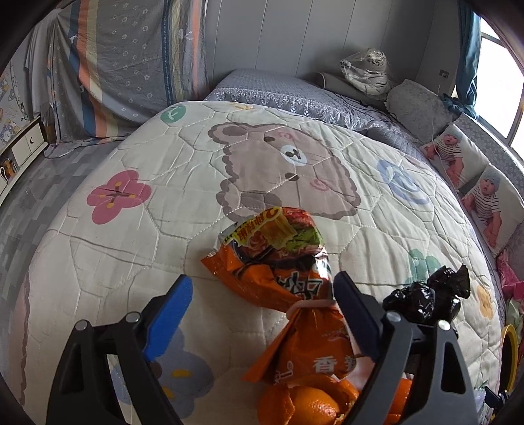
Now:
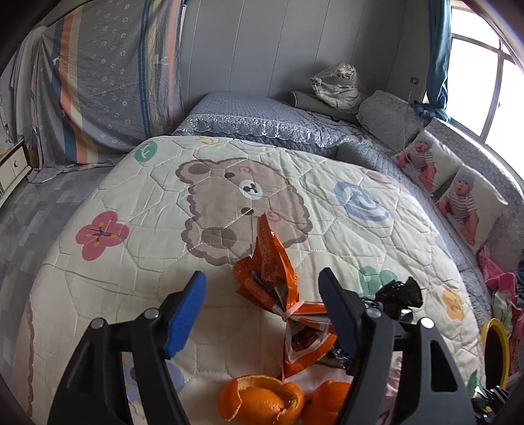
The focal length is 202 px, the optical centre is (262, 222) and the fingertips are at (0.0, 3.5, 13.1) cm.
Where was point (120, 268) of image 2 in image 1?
[137, 233]
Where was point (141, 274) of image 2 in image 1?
[164, 240]
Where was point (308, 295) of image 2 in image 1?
[362, 275]
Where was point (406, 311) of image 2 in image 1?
[456, 301]
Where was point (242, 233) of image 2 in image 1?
[287, 199]
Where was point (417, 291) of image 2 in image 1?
[466, 280]
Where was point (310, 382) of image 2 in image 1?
[358, 377]
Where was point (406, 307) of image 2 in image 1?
[455, 296]
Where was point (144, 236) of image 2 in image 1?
[170, 196]
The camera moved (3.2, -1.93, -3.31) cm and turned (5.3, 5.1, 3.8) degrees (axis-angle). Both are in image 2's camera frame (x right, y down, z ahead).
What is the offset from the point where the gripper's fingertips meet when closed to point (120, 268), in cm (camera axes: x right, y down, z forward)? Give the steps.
Match in image 1: (137, 233)
Lens distortion: too large to triangulate
Depth by eye ≈ 17.8 cm
Right of the camera ≈ -15.6 cm
Down from the camera ≈ 5.1 cm
From the fingertips = (right, down, depth) − fingertips = (-15.6, 5.1, 17.8) − (0.0, 3.5, 13.1) = (-15.6, 1.6, 4.7) cm
Between the fingers? no
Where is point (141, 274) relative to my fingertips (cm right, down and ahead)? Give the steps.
Match in image 1: (164, 240)
Lens distortion: too large to triangulate
Depth by eye ≈ 18.1 cm
Right of the camera ≈ -12.8 cm
Down from the camera ≈ 5.5 cm
From the fingertips = (right, down, depth) − fingertips = (-12.8, 5.5, 18.1) − (0.0, 3.5, 13.1) = (-12.8, 2.0, 5.0) cm
Between the fingers? no
